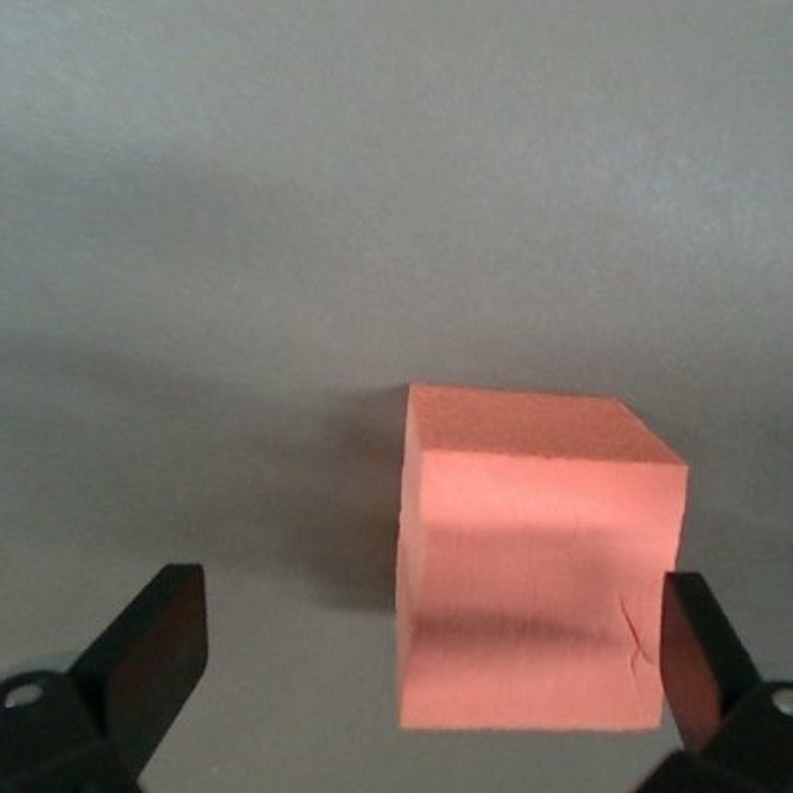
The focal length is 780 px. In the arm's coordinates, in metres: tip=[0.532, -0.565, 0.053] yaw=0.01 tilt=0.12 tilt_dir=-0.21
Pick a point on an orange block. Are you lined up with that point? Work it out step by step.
Orange block: pixel (536, 564)
Going straight down, the gripper lands at: (435, 614)
Error right in the image ≈ 0.021 m
Error up in the image ≈ 0.012 m
Image right, in the arm's axes = (cos(yaw), sin(yaw)) = (cos(0.01), sin(0.01)) = (1.000, 0.010)
Image up, in the arm's axes = (-sin(yaw), cos(yaw)) = (-0.010, 1.000)
Move = error right * image right + error up * image up = 0.021 * (1.000, 0.010) + 0.012 * (-0.010, 1.000) = (0.021, 0.012) m
Target = tip + move = (0.532, -0.565) + (0.021, 0.012) = (0.553, -0.553) m
Length of the move = sqrt(0.021^2 + 0.012^2) = 0.024 m
Lined up (within 0.02 m)? 0.024 >= 0.02, so no
